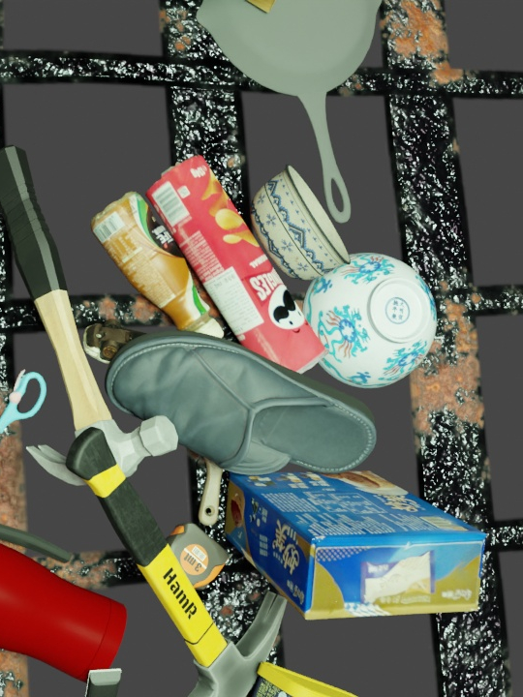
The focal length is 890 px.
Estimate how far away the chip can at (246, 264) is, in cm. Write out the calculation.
Edges: (171, 167), (301, 373)
Actual size across the line of sight ≈ 24.0 cm
Size in the image = sqrt((301 - 171)^2 + (373 - 167)^2) = 244 px
Depth = focal length * actual size / size in the image = 890 * 24.0 / 244 = 87.5 cm
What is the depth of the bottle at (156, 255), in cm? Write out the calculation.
Edges: (125, 193), (224, 337)
Actual size across the line of sight ≈ 17.0 cm
Size in the image = sqrt((224 - 125)^2 + (337 - 193)^2) = 175 px
Depth = focal length * actual size / size in the image = 890 * 17.0 / 175 = 86.5 cm
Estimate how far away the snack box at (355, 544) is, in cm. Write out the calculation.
Edges: (226, 534), (485, 534)
Actual size across the line of sight ≈ 23.2 cm
Size in the image = 485 - 226 = 259 px
Depth = focal length * actual size / size in the image = 890 * 23.2 / 259 = 79.7 cm
